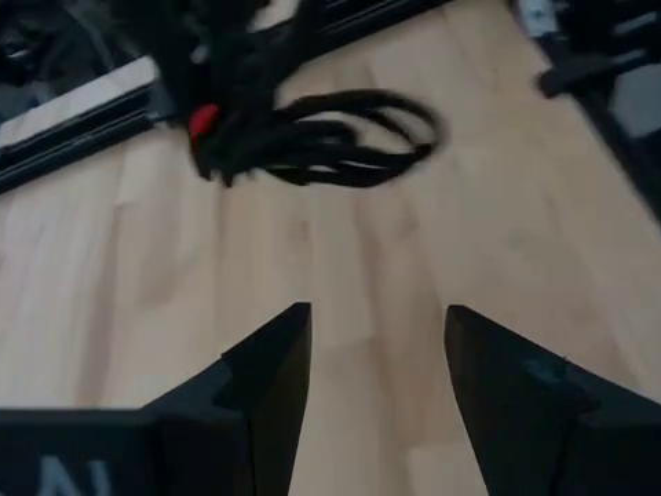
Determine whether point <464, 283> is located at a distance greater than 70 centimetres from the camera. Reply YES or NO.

NO.

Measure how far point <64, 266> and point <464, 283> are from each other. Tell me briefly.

Looks like 43.2 centimetres.

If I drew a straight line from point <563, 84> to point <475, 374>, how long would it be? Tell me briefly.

Somewhere around 37.1 centimetres.

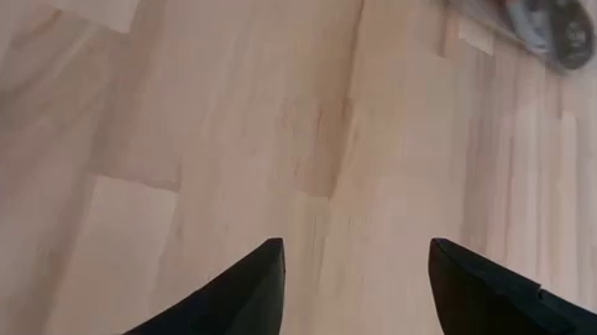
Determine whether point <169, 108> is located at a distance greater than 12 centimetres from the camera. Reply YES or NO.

YES.

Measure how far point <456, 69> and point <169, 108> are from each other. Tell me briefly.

Looks like 23.1 centimetres.

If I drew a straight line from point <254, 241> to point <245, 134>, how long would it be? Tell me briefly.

Somewhere around 6.5 centimetres.

